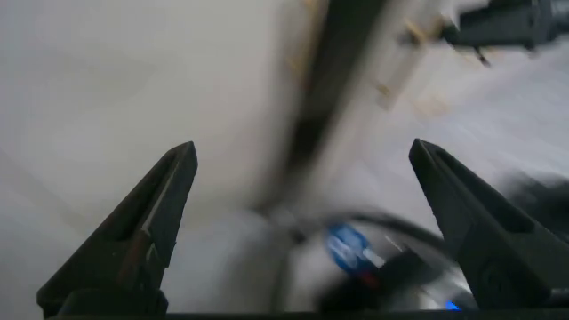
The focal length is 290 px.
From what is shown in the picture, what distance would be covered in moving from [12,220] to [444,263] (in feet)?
2.644

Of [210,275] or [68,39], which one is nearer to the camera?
[68,39]

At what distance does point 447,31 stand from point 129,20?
351mm

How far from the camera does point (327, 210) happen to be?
0.958 metres

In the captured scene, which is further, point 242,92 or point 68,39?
point 242,92

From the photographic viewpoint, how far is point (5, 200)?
351mm

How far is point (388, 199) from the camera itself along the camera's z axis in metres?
1.022

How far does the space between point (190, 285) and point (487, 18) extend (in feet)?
2.701

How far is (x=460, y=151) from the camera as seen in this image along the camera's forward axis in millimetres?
1159

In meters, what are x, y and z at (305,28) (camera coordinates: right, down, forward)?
(0.027, -0.177, 0.376)

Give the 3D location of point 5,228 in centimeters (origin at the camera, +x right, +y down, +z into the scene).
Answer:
(-34.0, 8.0, 34.8)

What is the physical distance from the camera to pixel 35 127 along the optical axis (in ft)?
0.970

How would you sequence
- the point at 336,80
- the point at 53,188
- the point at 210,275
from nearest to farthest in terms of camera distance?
the point at 53,188 → the point at 336,80 → the point at 210,275

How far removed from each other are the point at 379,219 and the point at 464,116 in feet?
2.734

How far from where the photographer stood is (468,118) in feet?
4.045

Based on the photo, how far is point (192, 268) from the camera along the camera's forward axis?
792mm

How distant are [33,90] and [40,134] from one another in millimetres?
61

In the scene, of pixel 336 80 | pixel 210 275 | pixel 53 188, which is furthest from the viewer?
pixel 210 275

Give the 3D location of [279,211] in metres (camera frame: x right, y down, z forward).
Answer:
(-0.015, 0.151, 0.918)

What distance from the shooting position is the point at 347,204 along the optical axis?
3.224ft

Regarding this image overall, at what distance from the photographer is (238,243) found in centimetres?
84.8

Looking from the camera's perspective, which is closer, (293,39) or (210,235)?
(293,39)

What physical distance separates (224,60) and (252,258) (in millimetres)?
631
